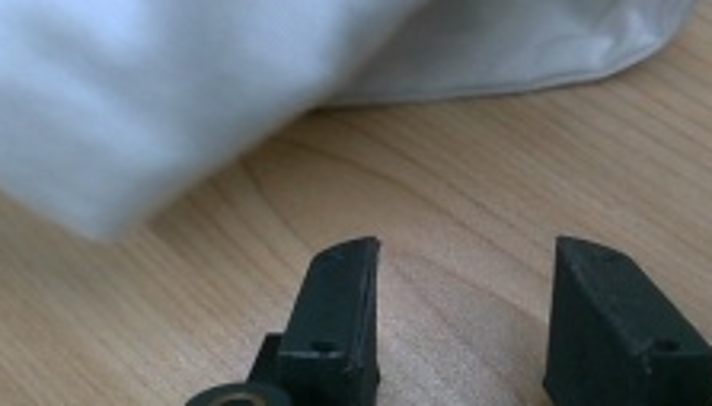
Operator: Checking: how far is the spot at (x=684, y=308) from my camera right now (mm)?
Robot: 117 mm
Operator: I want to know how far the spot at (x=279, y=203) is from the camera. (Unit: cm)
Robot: 13.1 cm
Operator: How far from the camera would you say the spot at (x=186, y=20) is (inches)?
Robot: 3.8 in
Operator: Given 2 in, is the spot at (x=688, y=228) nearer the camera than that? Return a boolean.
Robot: false
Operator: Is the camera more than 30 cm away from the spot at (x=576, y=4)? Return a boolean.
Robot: false
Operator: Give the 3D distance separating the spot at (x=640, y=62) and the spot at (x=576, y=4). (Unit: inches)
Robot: 0.7 in
